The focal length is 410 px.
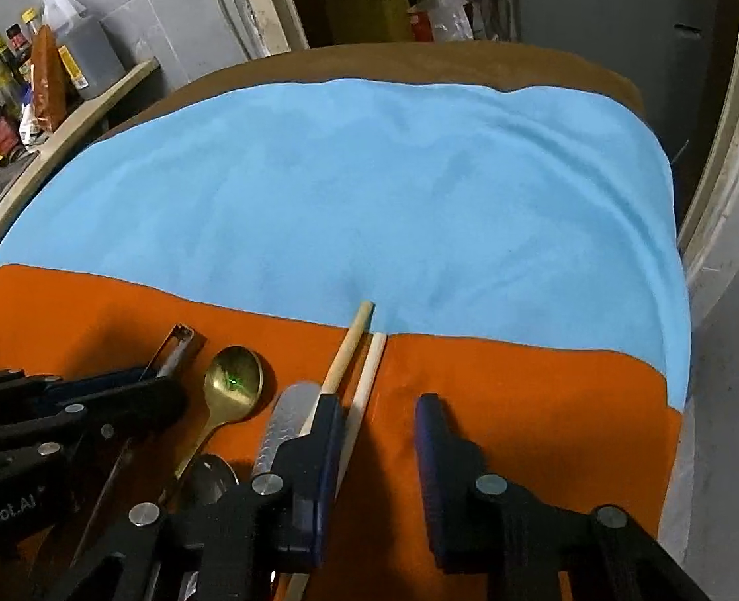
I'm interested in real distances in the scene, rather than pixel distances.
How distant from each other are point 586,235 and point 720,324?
2.751ft

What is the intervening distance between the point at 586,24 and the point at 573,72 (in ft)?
2.273

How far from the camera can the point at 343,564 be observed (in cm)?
10.1

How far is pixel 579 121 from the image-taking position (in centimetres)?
16.4

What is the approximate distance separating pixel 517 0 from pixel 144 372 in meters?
0.904

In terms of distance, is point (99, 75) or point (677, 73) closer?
point (99, 75)

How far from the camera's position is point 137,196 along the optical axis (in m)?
0.214

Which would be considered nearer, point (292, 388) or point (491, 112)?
point (292, 388)

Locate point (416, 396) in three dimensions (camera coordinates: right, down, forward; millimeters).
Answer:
(15, 30, 124)

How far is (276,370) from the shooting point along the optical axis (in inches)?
5.58

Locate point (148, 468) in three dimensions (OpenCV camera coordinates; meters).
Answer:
(-0.085, 0.065, 0.130)

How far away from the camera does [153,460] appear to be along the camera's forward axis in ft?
0.434

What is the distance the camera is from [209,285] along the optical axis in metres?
0.167

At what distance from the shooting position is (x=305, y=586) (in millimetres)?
99

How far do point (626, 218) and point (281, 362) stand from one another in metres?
0.150

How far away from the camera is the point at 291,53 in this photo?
0.871ft
